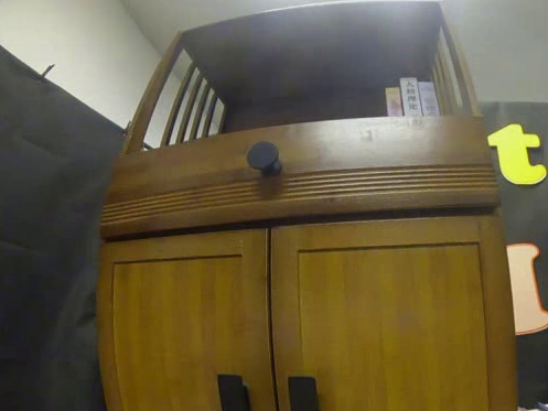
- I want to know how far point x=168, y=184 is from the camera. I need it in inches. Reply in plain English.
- Point x=168, y=184 is at a depth of 19.7 inches.
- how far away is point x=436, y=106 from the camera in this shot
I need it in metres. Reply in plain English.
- Measured from the camera, point x=436, y=106 is 0.707 metres away.
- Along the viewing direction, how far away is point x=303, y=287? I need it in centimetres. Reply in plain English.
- The camera sees point x=303, y=287 at a depth of 38.9 centimetres.
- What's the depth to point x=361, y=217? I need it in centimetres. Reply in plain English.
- The depth of point x=361, y=217 is 40.5 centimetres.
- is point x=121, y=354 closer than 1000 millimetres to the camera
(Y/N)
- Y
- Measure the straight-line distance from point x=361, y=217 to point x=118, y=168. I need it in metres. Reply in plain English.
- From point x=361, y=217 to point x=118, y=168 it is 0.403 metres.
